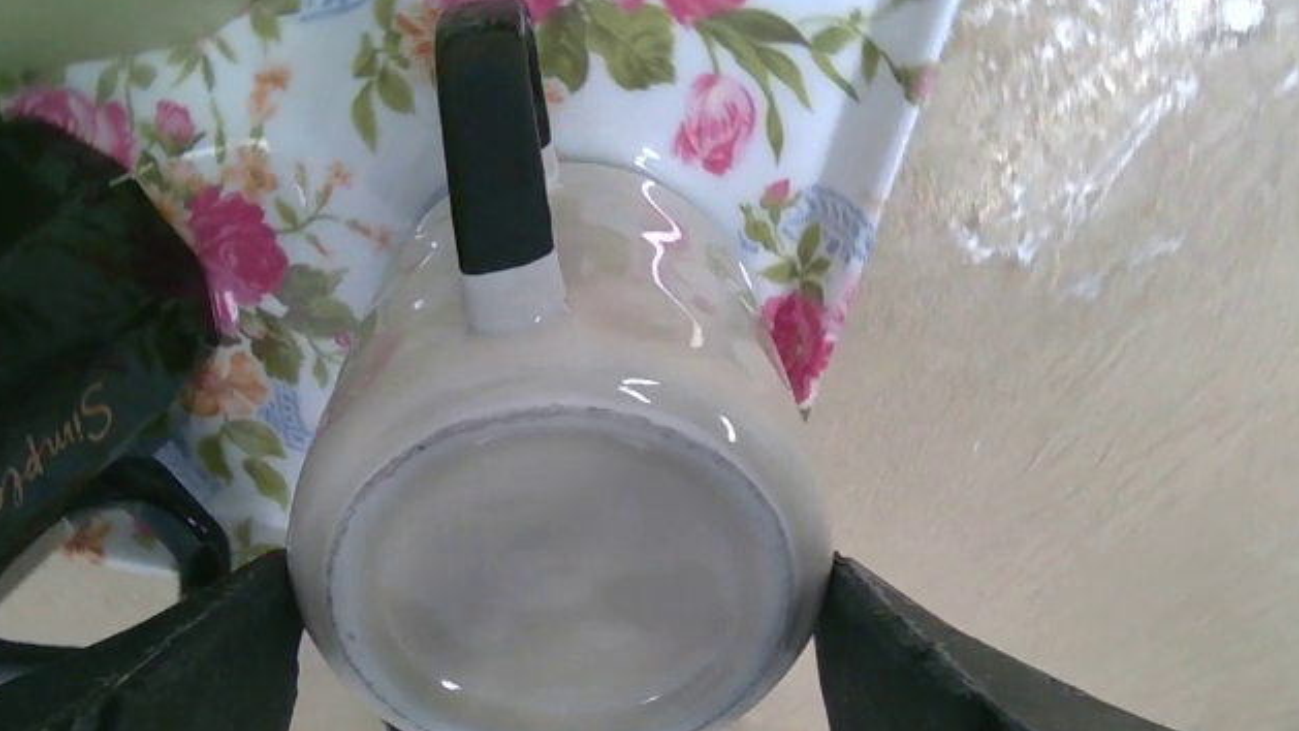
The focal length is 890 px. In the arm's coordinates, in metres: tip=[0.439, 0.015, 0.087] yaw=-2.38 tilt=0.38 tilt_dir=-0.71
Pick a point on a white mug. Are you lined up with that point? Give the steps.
White mug: pixel (558, 566)
Spot straight below the gripper: (563, 574)
Error right in the image ≈ 0.001 m
Error up in the image ≈ 0.018 m
Image right, in the arm's axes = (cos(yaw), sin(yaw)) = (cos(-2.38), sin(-2.38)) = (-0.724, -0.690)
Image up, in the arm's axes = (-sin(yaw), cos(yaw)) = (0.690, -0.724)
Move = error right × image right + error up × image up = 0.001 × (-0.724, -0.690) + 0.018 × (0.690, -0.724) = (0.012, -0.014) m
Target = tip + move = (0.439, 0.015) + (0.012, -0.014) = (0.451, 0.001) m
Distance to move = √(0.012² + (-0.014)²) = 0.018 m
Lined up (within 0.02 m)? 0.018 < 0.02, so yes
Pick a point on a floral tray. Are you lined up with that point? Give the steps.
Floral tray: pixel (692, 9)
Spot straight below the gripper: (563, 574)
Error right in the image ≈ 0.020 m
Error up in the image ≈ 0.085 m
Image right, in the arm's axes = (cos(yaw), sin(yaw)) = (cos(-2.38), sin(-2.38)) = (-0.724, -0.690)
Image up, in the arm's axes = (-sin(yaw), cos(yaw)) = (0.690, -0.724)
Move = error right × image right + error up × image up = 0.020 × (-0.724, -0.690) + 0.085 × (0.690, -0.724) = (0.044, -0.075) m
Target = tip + move = (0.439, 0.015) + (0.044, -0.075) = (0.483, -0.060) m
Distance to move = √(0.044² + (-0.075)²) = 0.087 m
Lined up (within 0.02 m)? 0.087 ≥ 0.02, so no
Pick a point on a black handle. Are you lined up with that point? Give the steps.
Black handle: pixel (490, 133)
Spot straight below the gripper: (563, 574)
Error right in the image ≈ -0.007 m
Error up in the image ≈ 0.073 m
Image right, in the arm's axes = (cos(yaw), sin(yaw)) = (cos(-2.38), sin(-2.38)) = (-0.724, -0.690)
Image up, in the arm's axes = (-sin(yaw), cos(yaw)) = (0.690, -0.724)
Move = error right × image right + error up × image up = -0.007 × (-0.724, -0.690) + 0.073 × (0.690, -0.724) = (0.055, -0.048) m
Target = tip + move = (0.439, 0.015) + (0.055, -0.048) = (0.494, -0.033) m
Distance to move = √(0.055² + (-0.048)²) = 0.073 m
Lined up (within 0.02 m)? 0.073 ≥ 0.02, so no
